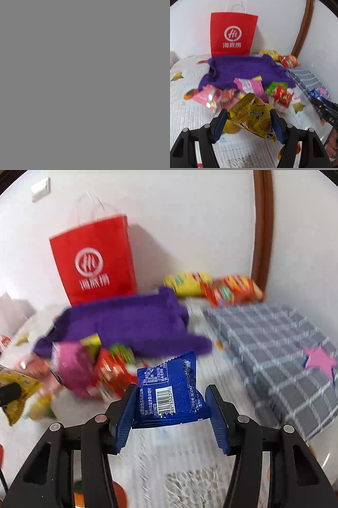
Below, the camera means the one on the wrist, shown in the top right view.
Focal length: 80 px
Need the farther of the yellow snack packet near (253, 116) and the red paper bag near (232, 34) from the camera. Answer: The red paper bag.
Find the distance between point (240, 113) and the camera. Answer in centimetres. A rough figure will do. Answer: Around 9 cm.
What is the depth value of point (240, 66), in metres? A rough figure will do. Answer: I'd estimate 0.38 m.
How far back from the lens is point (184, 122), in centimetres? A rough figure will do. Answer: 13 cm.
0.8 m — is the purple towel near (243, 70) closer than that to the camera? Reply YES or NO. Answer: YES
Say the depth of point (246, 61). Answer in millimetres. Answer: Point (246, 61) sits about 414 mm away.
